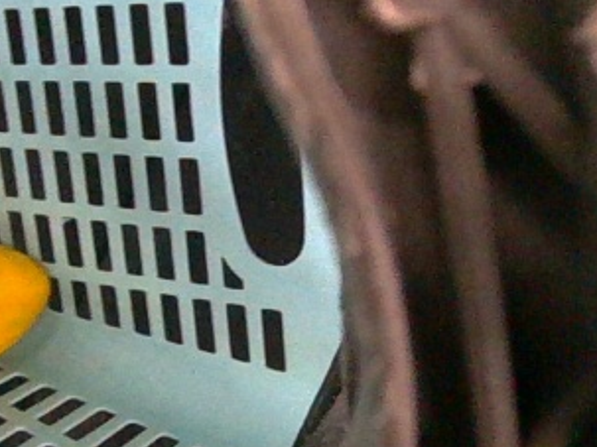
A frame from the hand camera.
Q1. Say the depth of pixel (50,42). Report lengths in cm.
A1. 28.8 centimetres

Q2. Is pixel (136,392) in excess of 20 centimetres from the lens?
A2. Yes

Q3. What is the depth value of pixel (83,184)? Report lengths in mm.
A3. 302 millimetres

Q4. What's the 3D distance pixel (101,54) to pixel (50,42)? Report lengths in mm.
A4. 24 millimetres

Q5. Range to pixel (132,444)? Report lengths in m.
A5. 0.283 metres

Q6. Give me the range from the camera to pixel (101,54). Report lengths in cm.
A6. 27.9 centimetres

